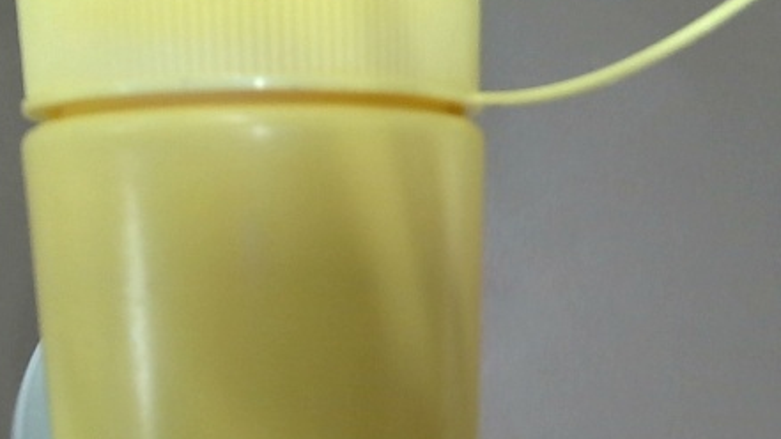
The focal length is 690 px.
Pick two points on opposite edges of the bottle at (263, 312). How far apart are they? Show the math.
Physical span ≈ 5.0 cm
Opposite edges: (39, 320), (476, 306)
Apparent span = √((476 - 39)² + (320 - 306)²) = 437 px
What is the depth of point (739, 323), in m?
0.311
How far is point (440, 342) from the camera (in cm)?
7.4
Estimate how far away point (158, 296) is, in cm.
6.7
